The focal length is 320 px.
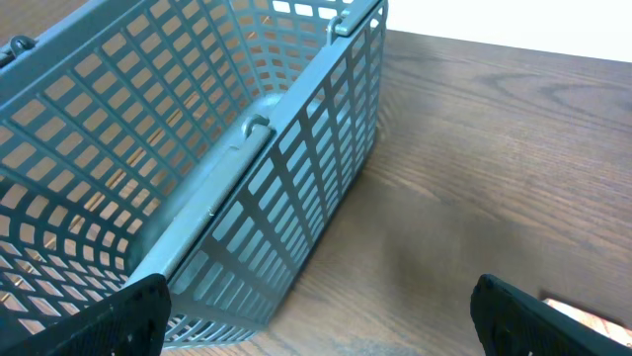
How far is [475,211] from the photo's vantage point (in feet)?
1.357

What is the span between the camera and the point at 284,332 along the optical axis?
376 millimetres

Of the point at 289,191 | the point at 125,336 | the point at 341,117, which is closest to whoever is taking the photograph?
the point at 125,336

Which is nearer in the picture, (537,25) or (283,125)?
(283,125)

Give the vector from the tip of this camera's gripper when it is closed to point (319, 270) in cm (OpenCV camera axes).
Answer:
(0.2, 8.3, 31.3)

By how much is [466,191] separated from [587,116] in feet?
0.725

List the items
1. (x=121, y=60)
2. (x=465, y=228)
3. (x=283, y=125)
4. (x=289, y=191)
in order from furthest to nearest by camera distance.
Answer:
(x=465, y=228)
(x=121, y=60)
(x=289, y=191)
(x=283, y=125)

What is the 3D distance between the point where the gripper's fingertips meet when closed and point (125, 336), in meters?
0.050

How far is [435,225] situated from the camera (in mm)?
412

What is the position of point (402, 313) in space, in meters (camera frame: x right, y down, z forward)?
(0.095, 0.154, 0.364)

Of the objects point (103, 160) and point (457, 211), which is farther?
point (457, 211)

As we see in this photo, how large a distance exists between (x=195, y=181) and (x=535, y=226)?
0.468 m

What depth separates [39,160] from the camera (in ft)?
1.046

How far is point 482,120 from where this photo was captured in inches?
19.27

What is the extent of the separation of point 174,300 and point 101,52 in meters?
0.297

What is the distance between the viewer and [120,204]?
409 millimetres

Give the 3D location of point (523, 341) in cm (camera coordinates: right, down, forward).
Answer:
(4.8, 3.8, 7.4)

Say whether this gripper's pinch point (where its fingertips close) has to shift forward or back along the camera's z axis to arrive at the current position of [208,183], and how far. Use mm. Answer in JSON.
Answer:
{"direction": "forward", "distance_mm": 63}

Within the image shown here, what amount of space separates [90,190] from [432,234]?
0.415m

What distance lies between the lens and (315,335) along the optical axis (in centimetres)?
36.9

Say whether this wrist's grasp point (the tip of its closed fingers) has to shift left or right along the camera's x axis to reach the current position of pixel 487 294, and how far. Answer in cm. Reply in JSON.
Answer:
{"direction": "right", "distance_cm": 4.7}

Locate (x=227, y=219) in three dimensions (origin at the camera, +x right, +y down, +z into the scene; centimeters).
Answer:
(-5.6, 2.5, 19.7)

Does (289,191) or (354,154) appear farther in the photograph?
(354,154)

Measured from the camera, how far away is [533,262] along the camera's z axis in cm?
36.7

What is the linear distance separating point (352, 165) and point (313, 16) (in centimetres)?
19.1

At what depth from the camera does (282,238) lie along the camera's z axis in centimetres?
28.3

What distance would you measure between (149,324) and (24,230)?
13.36 inches
